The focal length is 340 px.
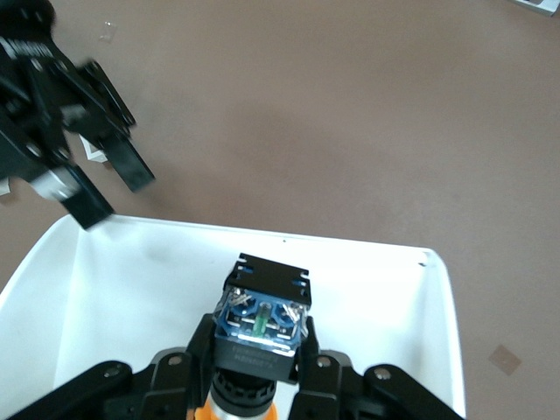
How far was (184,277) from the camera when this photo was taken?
0.809ft

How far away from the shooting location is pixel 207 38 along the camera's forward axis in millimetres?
483

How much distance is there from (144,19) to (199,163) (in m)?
0.239

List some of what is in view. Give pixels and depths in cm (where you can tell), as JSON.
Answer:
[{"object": "drawer floor", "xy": [141, 298], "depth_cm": 25.3}, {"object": "yellow button", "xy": [271, 412]}]

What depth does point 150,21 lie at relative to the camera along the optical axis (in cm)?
49.7

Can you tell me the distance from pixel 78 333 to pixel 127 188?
0.889 feet

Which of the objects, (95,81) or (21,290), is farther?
(95,81)

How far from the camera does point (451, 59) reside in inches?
17.19

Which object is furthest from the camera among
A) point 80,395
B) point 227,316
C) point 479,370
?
point 479,370

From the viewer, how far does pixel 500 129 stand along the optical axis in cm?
42.0

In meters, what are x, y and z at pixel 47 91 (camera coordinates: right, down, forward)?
(-0.144, -0.074, 0.206)

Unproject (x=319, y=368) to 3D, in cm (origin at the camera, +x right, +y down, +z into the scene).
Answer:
(1.2, 5.2, 11.2)

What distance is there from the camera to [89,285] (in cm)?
25.0

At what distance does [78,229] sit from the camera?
246 millimetres

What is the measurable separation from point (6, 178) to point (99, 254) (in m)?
0.082

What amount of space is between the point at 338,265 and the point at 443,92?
327mm

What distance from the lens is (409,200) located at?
427 millimetres

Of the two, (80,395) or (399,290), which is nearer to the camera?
(80,395)
